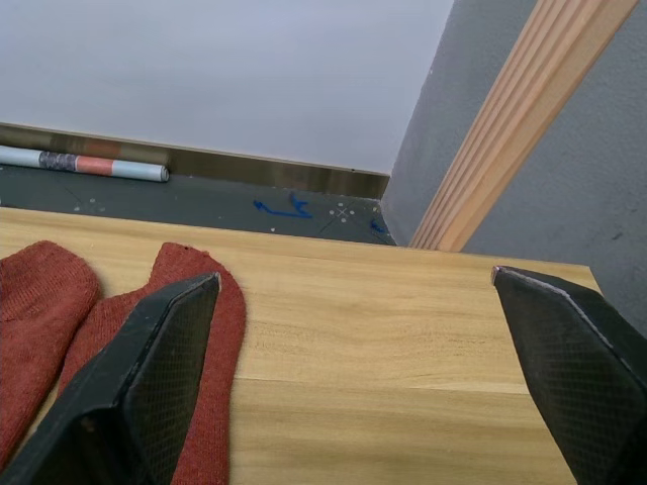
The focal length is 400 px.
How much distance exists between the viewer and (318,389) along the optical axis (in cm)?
20.8

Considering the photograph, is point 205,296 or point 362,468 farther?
point 362,468

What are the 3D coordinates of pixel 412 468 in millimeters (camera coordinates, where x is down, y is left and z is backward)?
(111, -43, -190)

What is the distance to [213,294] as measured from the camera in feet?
0.333

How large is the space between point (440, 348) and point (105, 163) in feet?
3.746

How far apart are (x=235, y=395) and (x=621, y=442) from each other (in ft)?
0.584

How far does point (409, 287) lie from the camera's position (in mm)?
257

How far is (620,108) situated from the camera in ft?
1.632

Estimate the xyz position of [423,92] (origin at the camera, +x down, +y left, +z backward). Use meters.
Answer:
(-0.370, -0.249, -0.987)

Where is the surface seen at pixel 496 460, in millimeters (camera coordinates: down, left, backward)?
(111, -87, -197)

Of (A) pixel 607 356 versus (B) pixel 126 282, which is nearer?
(A) pixel 607 356

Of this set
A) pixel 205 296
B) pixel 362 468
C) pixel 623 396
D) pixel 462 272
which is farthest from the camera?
pixel 462 272

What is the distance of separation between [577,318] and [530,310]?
0.017 meters

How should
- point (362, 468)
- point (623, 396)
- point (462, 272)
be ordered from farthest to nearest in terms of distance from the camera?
point (462, 272) > point (362, 468) > point (623, 396)

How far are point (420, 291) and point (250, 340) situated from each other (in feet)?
0.365

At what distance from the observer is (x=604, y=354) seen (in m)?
0.065

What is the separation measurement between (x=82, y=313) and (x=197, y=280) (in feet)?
0.546

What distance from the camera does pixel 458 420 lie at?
0.207 metres

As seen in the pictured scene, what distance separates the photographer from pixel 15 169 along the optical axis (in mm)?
1078

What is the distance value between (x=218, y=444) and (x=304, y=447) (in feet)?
0.136

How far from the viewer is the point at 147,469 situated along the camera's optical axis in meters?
0.065

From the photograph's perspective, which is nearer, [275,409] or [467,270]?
[275,409]

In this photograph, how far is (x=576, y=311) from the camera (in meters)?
0.073
